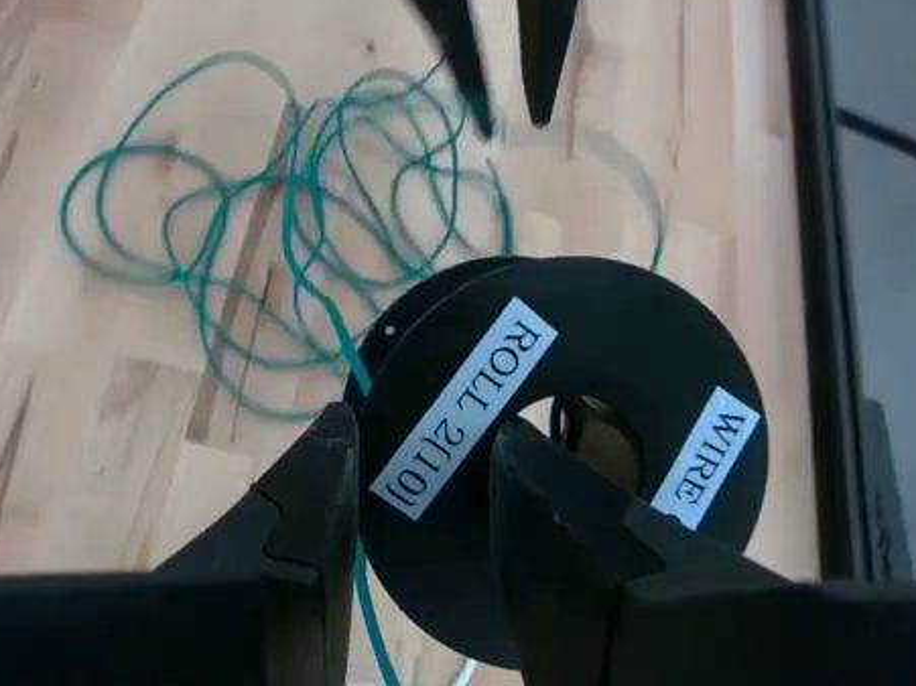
Distance of the black spool at x=644, y=352 from the lens, in millimetres? Answer: 104 mm
Need the ROLL label at x=516, y=339's length. Measure in millimetres. Answer: 36 mm
how far is it the ROLL label at x=516, y=339 to the black spool at x=644, y=352
Measure in millimetres. Answer: 21 mm
